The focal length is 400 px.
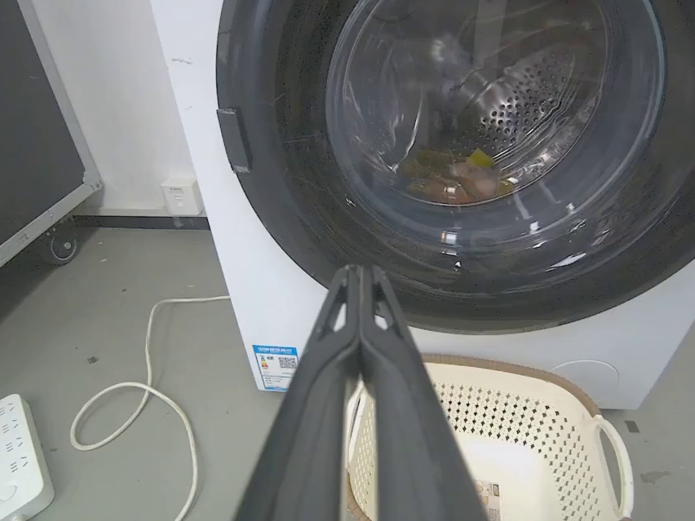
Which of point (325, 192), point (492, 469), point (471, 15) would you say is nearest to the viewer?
point (471, 15)

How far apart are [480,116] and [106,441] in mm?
736

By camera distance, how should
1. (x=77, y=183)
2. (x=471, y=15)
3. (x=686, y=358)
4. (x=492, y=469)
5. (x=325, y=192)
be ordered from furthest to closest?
(x=77, y=183), (x=686, y=358), (x=492, y=469), (x=325, y=192), (x=471, y=15)

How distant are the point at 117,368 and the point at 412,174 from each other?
0.69 m

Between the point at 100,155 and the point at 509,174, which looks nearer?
the point at 509,174

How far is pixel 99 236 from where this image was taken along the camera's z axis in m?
1.21

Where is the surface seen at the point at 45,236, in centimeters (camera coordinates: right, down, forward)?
(-76.8, -6.2, 103.1)

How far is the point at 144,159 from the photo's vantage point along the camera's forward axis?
42.73 inches

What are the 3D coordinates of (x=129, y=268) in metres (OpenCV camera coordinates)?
(-0.567, 0.022, 1.062)

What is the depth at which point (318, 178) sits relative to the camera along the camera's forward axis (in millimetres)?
415

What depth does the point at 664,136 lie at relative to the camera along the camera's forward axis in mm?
328

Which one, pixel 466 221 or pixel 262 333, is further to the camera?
pixel 262 333

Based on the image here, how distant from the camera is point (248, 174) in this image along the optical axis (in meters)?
0.41

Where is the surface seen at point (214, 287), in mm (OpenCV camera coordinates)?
(-316, 65, 967)

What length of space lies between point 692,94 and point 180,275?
40.09 inches

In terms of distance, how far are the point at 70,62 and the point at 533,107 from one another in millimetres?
1068

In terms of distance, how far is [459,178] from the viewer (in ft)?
1.47

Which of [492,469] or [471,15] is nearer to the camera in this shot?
[471,15]

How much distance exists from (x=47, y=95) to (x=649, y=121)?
1.19 metres

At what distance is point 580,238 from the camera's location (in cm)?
39.5

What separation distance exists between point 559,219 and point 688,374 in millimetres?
519

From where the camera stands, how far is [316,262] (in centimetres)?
45.5

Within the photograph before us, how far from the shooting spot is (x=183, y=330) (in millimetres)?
855
